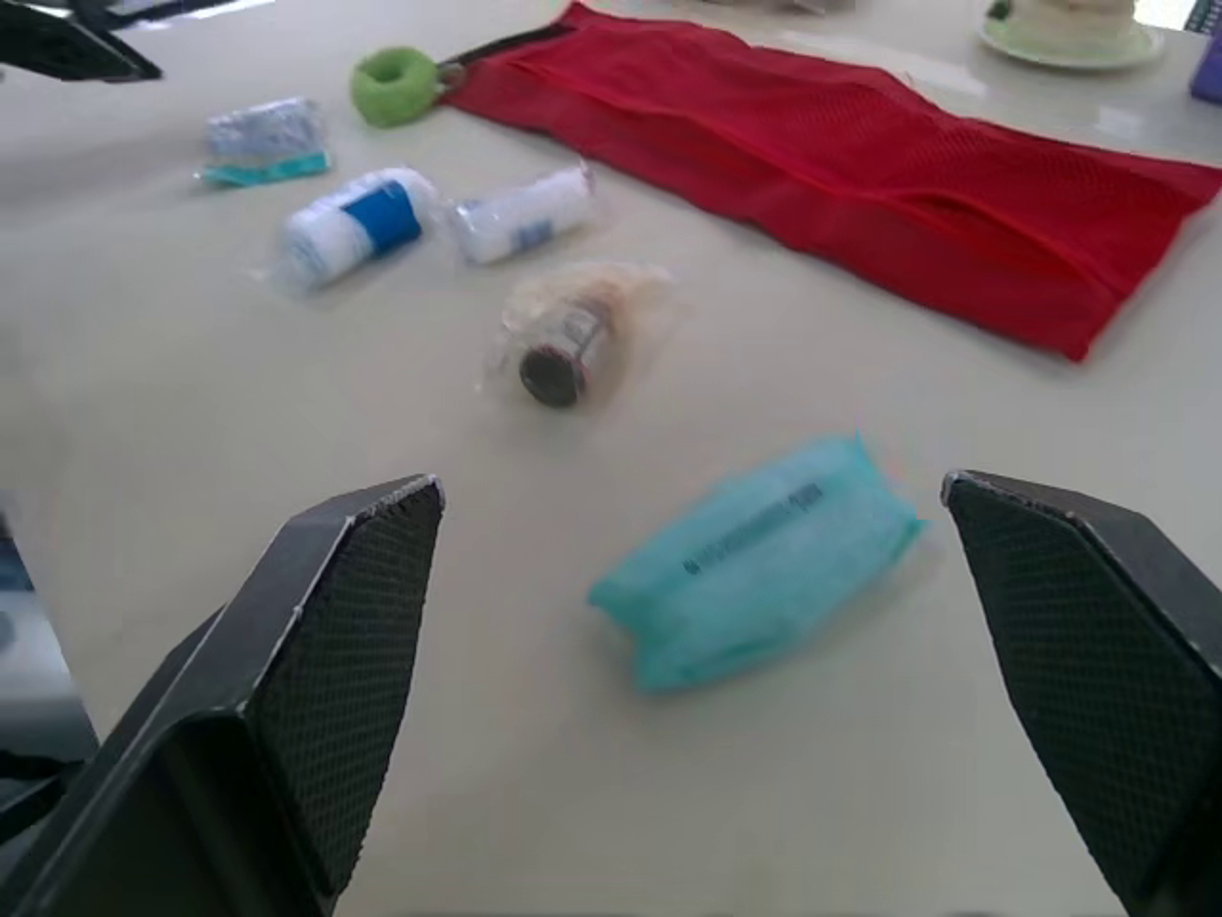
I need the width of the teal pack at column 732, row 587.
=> Something like 4.9 centimetres.
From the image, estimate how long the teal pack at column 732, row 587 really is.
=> Maybe 9.2 centimetres.
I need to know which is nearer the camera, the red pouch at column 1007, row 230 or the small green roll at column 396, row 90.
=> It's the red pouch.
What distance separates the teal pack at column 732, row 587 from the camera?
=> I'd say 20.5 centimetres.
